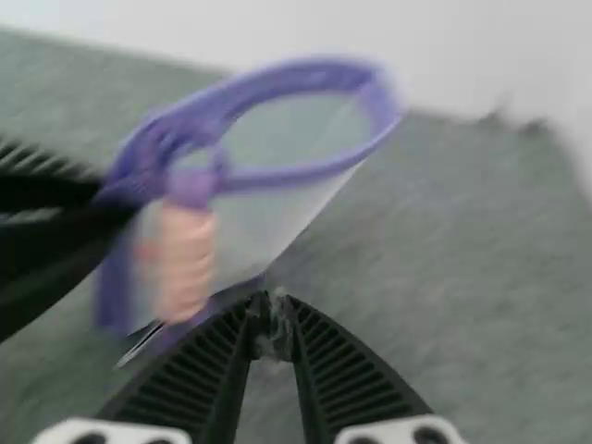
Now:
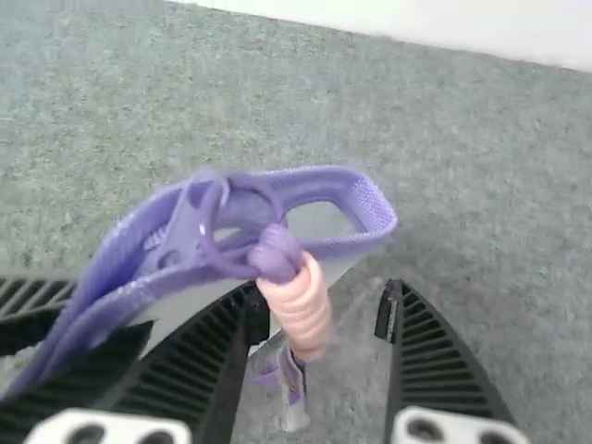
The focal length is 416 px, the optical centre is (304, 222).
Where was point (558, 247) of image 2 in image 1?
[365, 214]
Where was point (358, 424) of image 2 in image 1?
hidden
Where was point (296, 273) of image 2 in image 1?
moved
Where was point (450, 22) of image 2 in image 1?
[266, 50]
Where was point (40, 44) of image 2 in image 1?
out of view
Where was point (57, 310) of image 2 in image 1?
on the gripper
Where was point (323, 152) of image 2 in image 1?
hidden
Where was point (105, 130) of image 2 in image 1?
out of view
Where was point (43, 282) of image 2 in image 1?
on the gripper
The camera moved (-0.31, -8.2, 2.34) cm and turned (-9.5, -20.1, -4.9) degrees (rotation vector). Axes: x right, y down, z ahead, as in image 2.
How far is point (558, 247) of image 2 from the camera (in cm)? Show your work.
Same point in image 1: (365, 214)
Lens distortion: small
Corrected for the turn = (365, 214) rotated by (9.5, 20.1, 4.9) degrees = (536, 151)
Shift in y = 151 - 247 = -96 px
Pixels from centre = 151 - 222 = -71 px
Depth = (focal length · move down - pixels from centre · move ahead) / shift = (416 · (-8.2) - (-71) · 2.34) / (-96) = (-3411.2 - (-166.14)) / (-96) = -3245.06 / (-96) = 33.8 cm
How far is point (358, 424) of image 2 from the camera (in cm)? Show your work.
Same point in image 1: hidden, so can't triangulate
Depth by eye ≈ 27.4 cm
